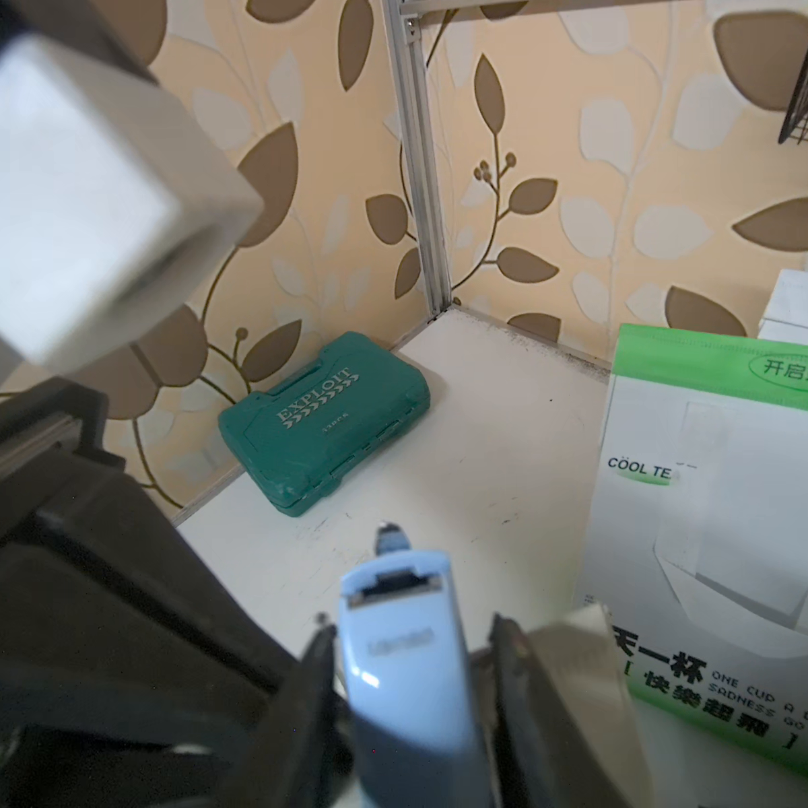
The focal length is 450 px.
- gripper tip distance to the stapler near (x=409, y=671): 1.1 cm
